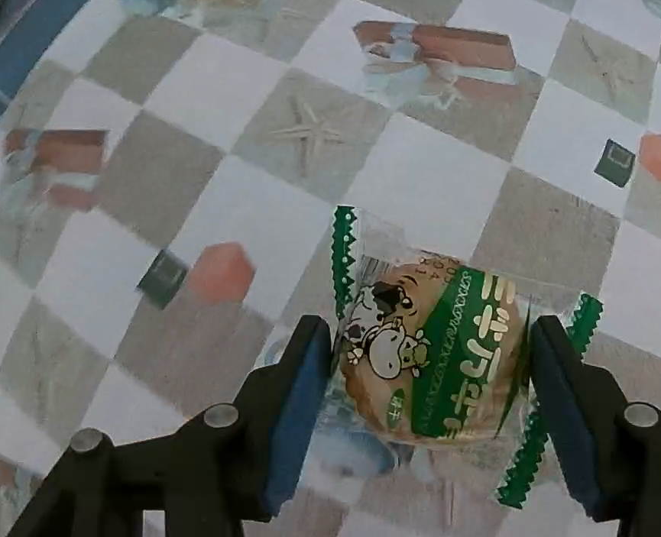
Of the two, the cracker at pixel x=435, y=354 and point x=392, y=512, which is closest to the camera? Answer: the cracker at pixel x=435, y=354
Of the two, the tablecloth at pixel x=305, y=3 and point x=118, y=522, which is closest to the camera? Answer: point x=118, y=522
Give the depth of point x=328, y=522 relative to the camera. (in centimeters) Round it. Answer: 19 cm
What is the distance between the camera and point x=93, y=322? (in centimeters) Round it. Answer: 22 cm
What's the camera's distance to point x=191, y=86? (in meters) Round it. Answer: 0.24 m
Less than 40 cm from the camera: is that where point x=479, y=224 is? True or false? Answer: true
